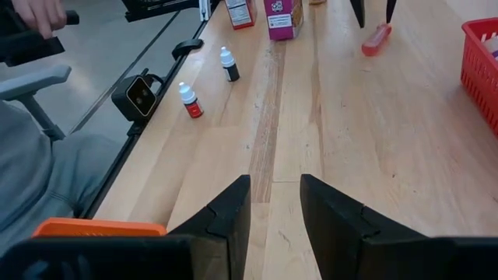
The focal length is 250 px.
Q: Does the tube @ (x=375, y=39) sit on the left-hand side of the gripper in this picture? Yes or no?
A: no
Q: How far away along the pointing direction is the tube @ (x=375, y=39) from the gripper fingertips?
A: 10.1 inches in the pointing direction.
